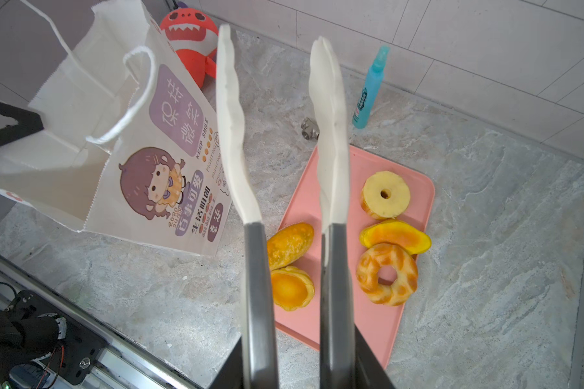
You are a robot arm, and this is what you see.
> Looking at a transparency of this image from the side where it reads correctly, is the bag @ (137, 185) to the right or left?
Left
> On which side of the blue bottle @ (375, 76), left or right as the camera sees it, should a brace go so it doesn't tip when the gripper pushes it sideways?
Right
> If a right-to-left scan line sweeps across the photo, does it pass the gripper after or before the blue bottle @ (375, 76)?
After
